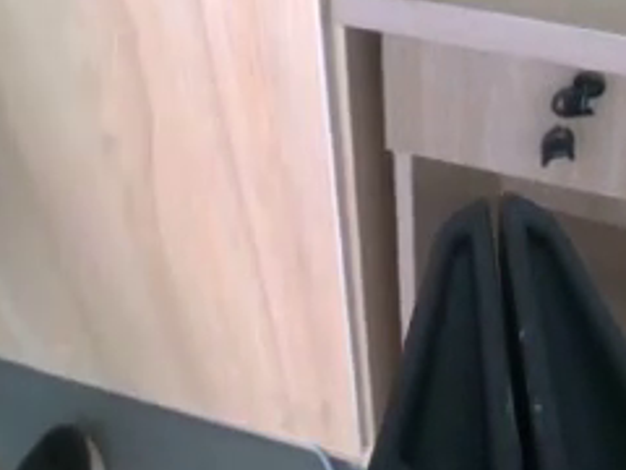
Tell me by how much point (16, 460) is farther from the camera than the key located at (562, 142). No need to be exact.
I'd say 0.57 m.

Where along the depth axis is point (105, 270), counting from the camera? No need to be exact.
Somewhere near 0.92 m.

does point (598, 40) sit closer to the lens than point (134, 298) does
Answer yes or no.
Yes.

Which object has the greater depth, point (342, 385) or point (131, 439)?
Looks like point (131, 439).

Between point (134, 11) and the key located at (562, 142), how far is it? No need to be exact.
It comes to 0.33 m.

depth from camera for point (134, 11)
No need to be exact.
I'd estimate 0.66 m.

